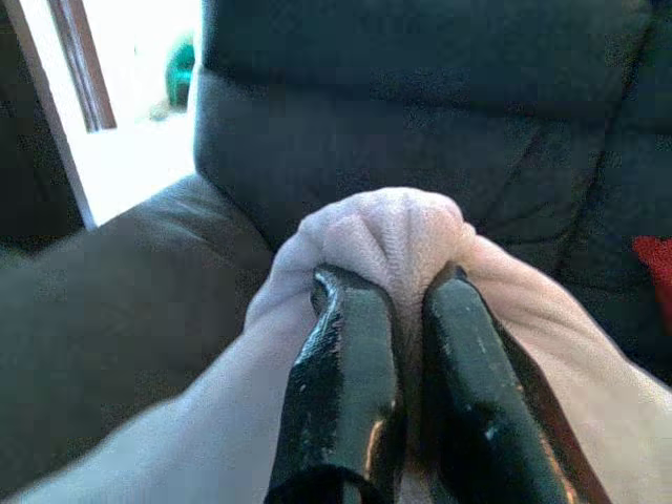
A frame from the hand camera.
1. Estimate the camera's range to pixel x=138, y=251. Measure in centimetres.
56.7 cm.
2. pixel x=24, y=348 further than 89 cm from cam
nope
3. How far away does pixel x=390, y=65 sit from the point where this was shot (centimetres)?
The depth is 60.1 cm.
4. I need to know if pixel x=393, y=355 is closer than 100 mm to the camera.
yep
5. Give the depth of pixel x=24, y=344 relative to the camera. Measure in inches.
Roughly 16.7 in from the viewpoint.
